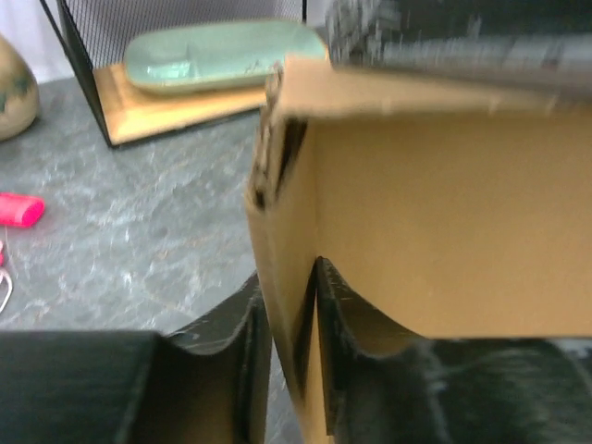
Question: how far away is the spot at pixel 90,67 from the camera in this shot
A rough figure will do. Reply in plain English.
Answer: 0.42 metres from the camera.

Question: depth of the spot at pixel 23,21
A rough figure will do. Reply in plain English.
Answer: That's 0.41 metres.

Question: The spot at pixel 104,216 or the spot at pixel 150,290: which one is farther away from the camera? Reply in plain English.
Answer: The spot at pixel 104,216 is deeper.

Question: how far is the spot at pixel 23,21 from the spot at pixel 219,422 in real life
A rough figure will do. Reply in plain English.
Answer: ~0.54 metres

